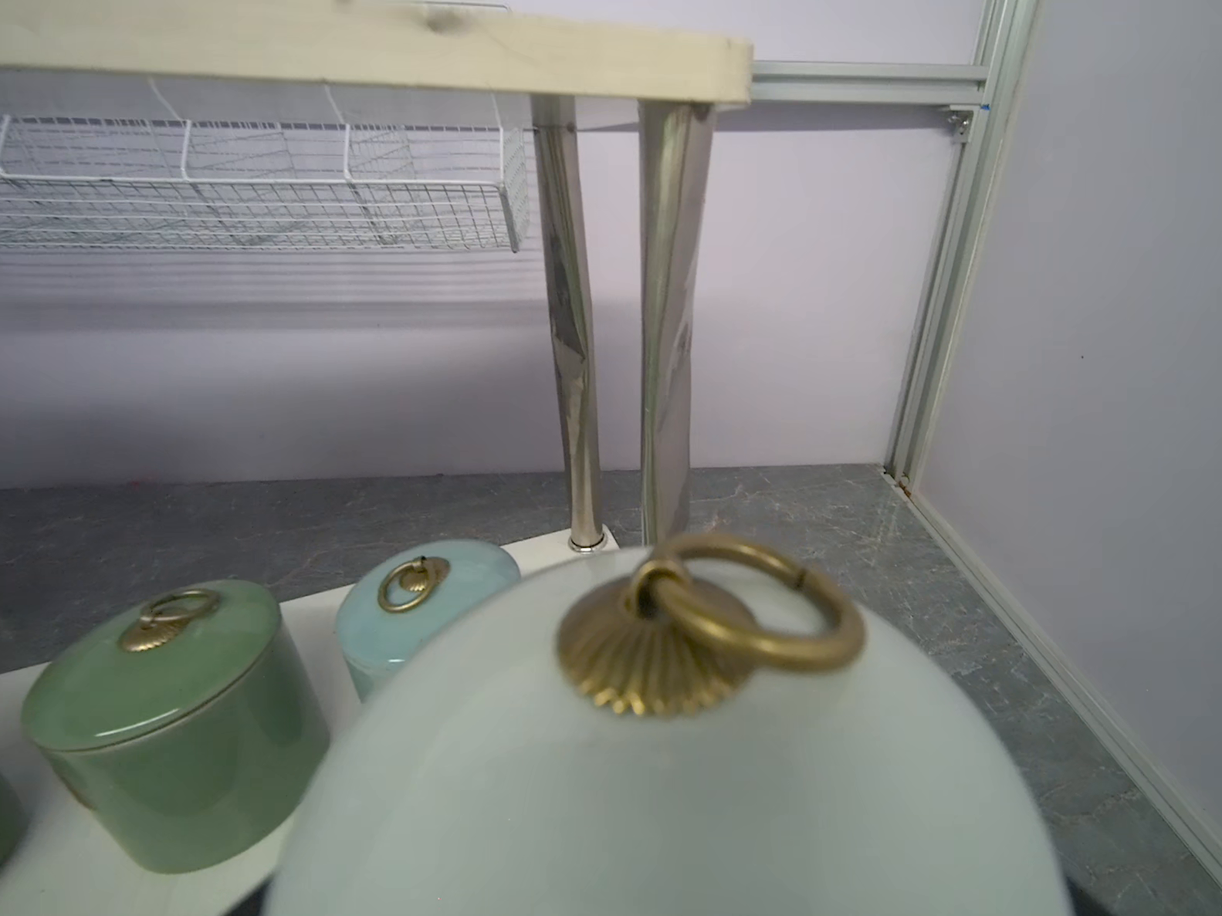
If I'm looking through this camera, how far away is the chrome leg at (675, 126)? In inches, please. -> 6.0
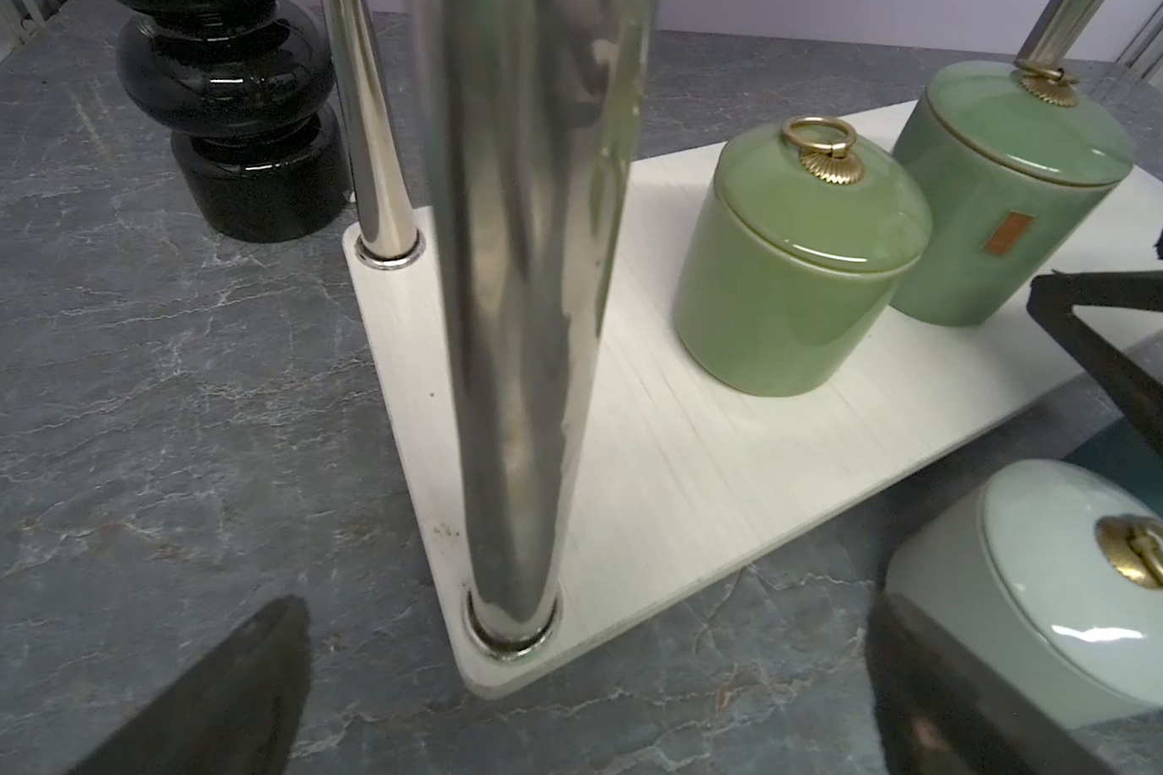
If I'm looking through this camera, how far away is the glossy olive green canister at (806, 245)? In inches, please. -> 7.0
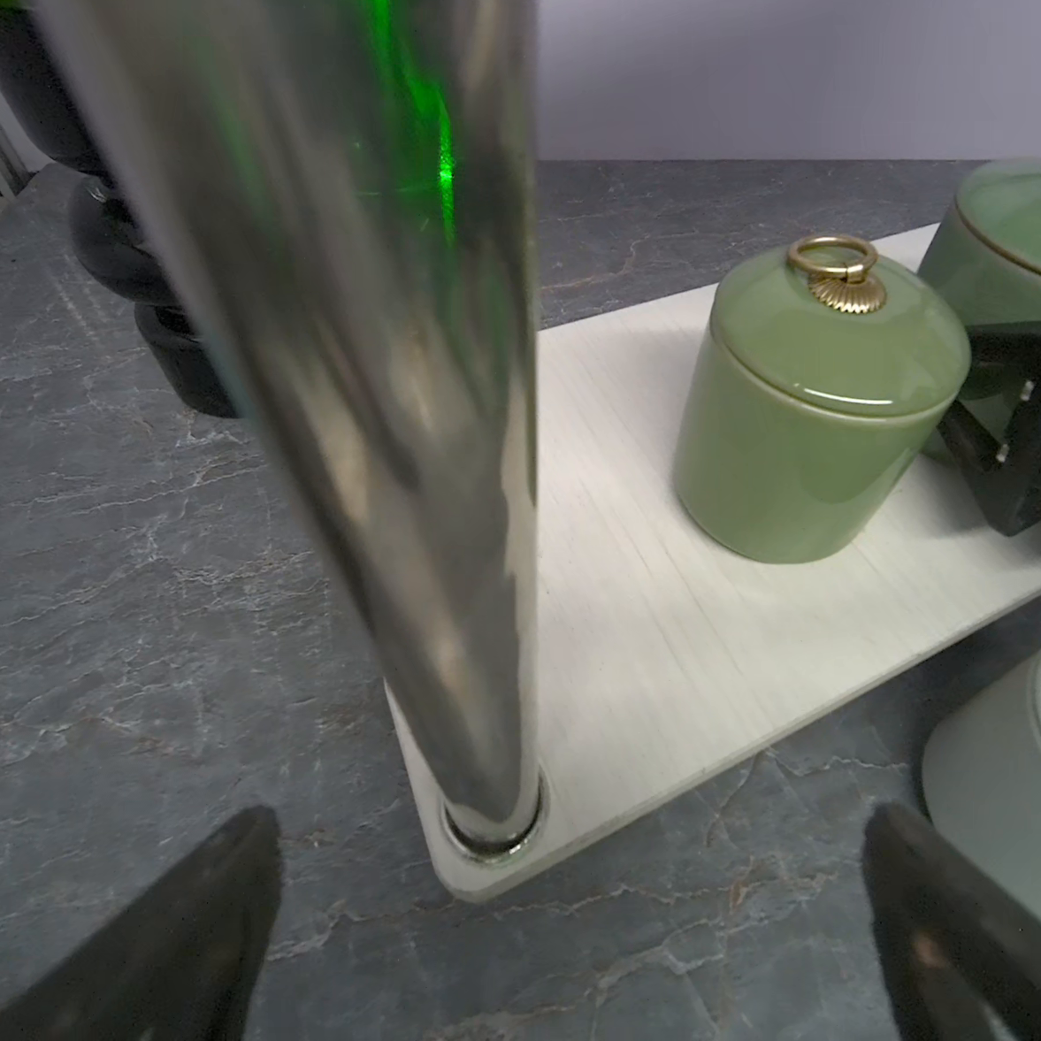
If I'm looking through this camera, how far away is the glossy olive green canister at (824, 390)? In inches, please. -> 6.3
